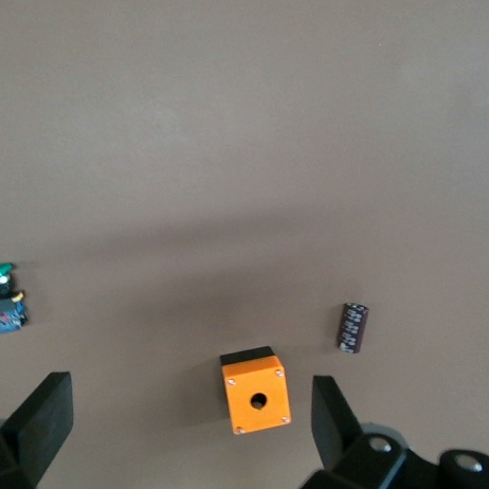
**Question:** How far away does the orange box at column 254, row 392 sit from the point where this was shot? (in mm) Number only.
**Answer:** 495

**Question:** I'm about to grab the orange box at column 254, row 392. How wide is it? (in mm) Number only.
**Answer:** 76

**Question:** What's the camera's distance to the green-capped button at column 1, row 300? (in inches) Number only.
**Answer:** 18.8

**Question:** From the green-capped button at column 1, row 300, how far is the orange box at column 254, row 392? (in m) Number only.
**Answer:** 0.319

